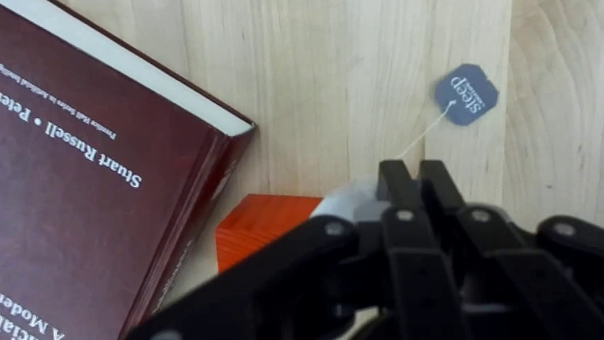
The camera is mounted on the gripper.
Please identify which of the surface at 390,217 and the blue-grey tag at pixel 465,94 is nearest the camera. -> The nearer one is the surface at 390,217.
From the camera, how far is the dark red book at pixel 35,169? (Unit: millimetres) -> The depth is 305mm.
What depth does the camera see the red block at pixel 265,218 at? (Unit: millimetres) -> Estimated at 281mm.
